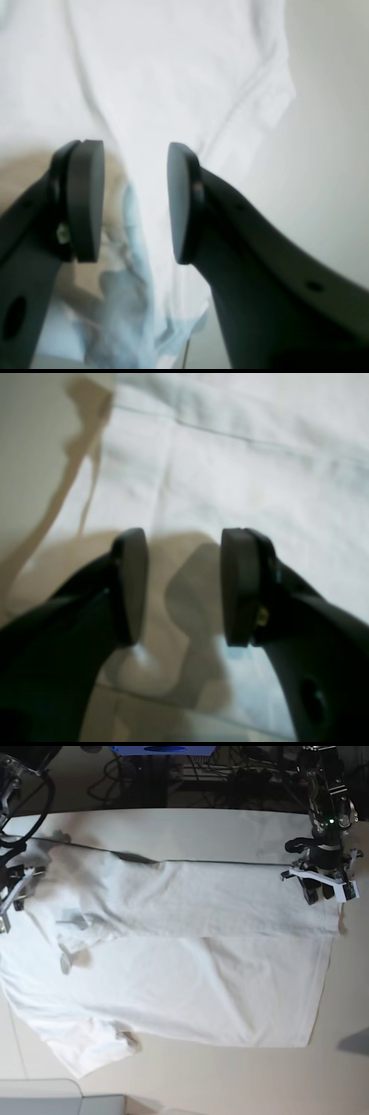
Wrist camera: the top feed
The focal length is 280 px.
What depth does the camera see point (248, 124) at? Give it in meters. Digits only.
0.196
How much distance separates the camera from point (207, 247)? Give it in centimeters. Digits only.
8.9
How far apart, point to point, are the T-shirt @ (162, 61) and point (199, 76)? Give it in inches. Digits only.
1.0
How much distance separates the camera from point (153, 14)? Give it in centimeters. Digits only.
16.9
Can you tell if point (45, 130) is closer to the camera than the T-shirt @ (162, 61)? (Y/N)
Y
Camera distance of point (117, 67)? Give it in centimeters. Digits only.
16.2
